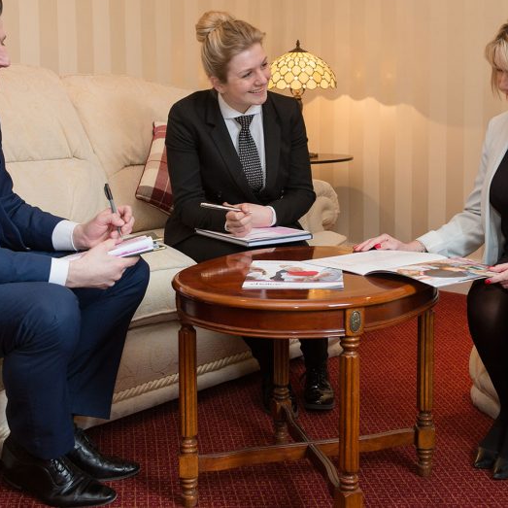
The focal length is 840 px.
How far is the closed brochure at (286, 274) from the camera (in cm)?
182.0
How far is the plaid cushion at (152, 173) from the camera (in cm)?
302.9
